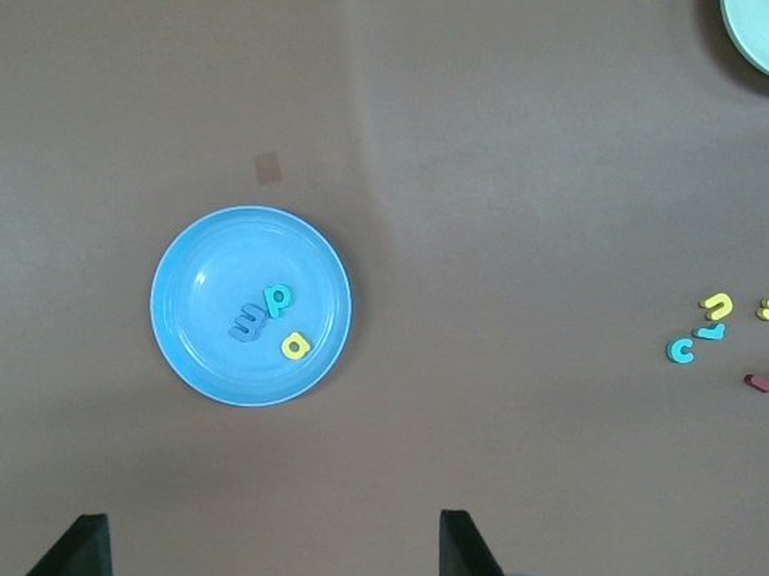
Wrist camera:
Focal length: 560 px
Give the along-axis distance from the fingertip plane to the blue plate located at 242,251.
Answer:
40.6cm forward.
Within 5cm, is the end effector aimed at the blue plate located at 242,251? Yes or no?
Answer:
No.
